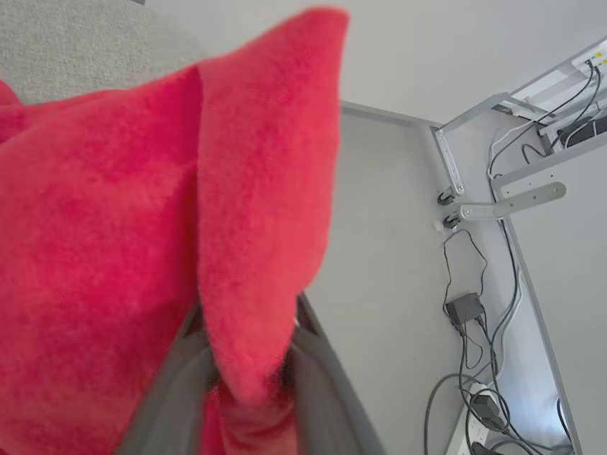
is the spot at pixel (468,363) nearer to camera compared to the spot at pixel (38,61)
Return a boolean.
false
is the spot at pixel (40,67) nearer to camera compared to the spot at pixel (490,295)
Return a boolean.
true
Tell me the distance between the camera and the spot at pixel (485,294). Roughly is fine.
121cm
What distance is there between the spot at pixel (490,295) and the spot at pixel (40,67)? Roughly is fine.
130cm
